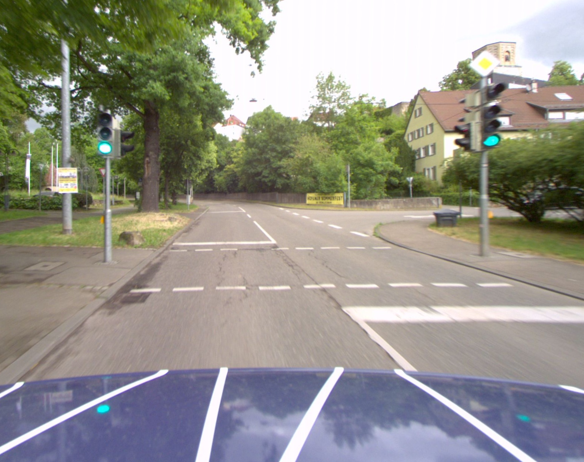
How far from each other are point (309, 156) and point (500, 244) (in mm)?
23387

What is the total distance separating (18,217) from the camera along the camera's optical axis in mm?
15528

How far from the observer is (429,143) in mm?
44430

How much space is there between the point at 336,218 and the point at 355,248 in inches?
483

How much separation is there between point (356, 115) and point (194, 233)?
30.0 m

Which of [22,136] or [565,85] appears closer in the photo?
[565,85]

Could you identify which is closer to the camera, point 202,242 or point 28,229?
point 202,242

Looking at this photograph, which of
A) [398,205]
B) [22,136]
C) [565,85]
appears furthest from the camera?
[22,136]

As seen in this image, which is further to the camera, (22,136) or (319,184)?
(22,136)

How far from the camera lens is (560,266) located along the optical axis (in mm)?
8341

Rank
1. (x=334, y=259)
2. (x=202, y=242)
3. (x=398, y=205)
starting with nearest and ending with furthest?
(x=334, y=259)
(x=202, y=242)
(x=398, y=205)

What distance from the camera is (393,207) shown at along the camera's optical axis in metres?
30.4

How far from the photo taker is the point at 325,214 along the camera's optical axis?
26636 millimetres

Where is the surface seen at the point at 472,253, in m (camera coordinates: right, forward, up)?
(4.45, 9.98, -0.52)

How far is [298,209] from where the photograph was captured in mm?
30415

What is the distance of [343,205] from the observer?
31.2 metres

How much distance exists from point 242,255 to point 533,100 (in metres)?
48.4

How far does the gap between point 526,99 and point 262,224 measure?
4169 cm

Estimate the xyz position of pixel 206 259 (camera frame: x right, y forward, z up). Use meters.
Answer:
(-2.28, 8.67, -0.73)

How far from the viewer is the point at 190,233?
1377 centimetres

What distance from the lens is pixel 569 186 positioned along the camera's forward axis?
12.4 meters

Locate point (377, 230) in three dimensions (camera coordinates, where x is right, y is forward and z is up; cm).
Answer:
(353, 1603, 11)

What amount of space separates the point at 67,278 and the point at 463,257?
910cm
